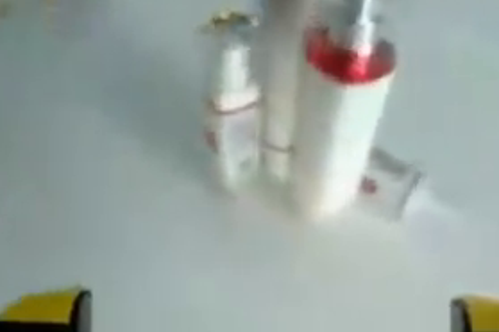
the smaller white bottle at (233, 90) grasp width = 31 mm
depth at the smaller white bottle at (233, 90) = 207 mm
